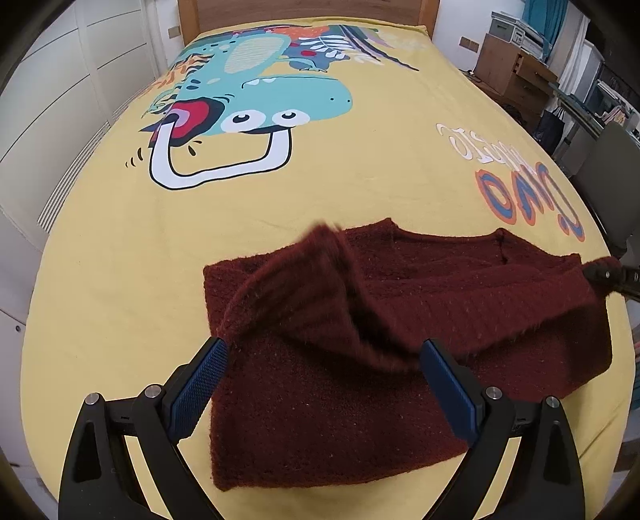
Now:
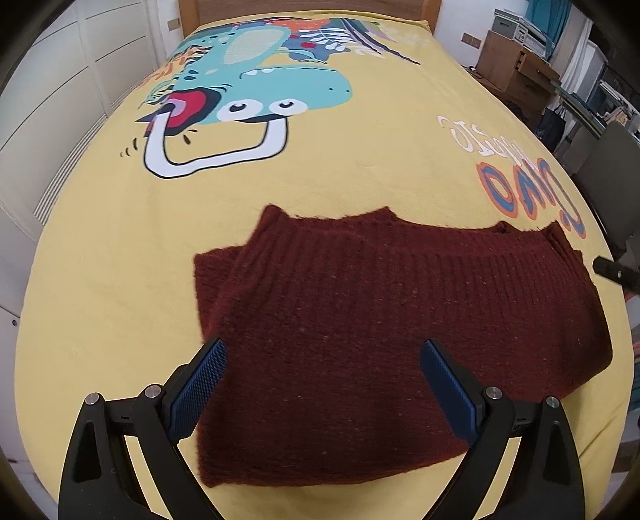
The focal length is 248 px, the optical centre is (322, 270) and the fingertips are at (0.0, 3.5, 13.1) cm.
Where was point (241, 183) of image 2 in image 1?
[246, 195]
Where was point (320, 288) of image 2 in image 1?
[324, 298]
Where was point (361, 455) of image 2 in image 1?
[365, 457]
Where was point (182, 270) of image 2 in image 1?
[189, 280]
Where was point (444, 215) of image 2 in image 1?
[444, 224]
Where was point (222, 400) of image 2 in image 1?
[232, 409]
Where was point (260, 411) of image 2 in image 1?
[269, 419]
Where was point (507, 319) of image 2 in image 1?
[505, 322]
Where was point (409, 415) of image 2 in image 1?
[410, 417]
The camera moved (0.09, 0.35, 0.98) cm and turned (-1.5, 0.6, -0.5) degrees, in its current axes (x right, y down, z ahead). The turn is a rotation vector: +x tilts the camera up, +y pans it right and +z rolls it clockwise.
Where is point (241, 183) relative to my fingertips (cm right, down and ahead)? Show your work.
Same point in image 1: (246, 195)
Lens distortion: small
Corrected for the turn = (246, 195) rotated by (1.5, -0.6, 0.5) degrees = (243, 187)
Disparity in y = 187 − 183 = 4 px, too small to triangulate
Depth by eye ≈ 27.1 cm
Right of the camera ≈ -9.7 cm
Down from the camera ≈ -10.4 cm
Offset = (right, down, depth) − fingertips = (-9.7, -10.4, 27.1) − (0.0, 3.5, 13.1) = (-9.7, -13.9, 14.0) cm
Between the fingers? no
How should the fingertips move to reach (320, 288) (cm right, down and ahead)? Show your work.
Same point in image 1: (324, 298)
Lens distortion: small
Corrected for the turn = (324, 298) rotated by (1.5, -0.6, 0.5) degrees = (321, 291)
Disparity in y = 291 − 288 = 3 px, too small to triangulate
Depth by eye ≈ 19.5 cm
Right of the camera = (x − centre x) × depth ÷ focal length = (320 − 322) × 19.5 ÷ 248 = -0.2 cm
Down from the camera = (y − centre y) × depth ÷ focal length = (288 − 270) × 19.5 ÷ 248 = 1.4 cm
Offset = (right, down, depth) − fingertips = (-0.2, 1.4, 19.5) − (0.0, 3.5, 13.1) = (-0.2, -2.1, 6.4) cm
Between the fingers? no
